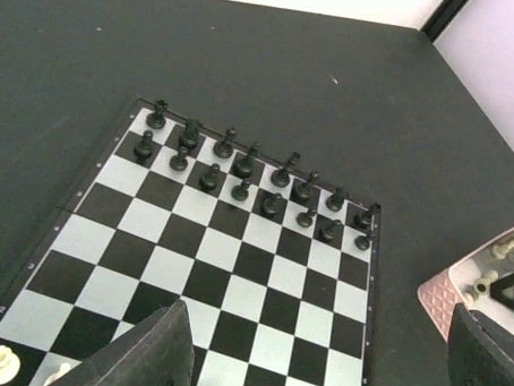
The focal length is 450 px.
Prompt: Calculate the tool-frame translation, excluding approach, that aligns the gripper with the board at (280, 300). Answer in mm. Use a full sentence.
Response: To line the gripper up with the board at (280, 300) in its own frame, it should move 36 mm to the left and 176 mm down.

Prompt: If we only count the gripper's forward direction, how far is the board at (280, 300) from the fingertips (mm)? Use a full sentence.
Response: Ignoring sideways offset, the board at (280, 300) is ahead of the fingertips along the gripper's pointing direction by 214 mm.

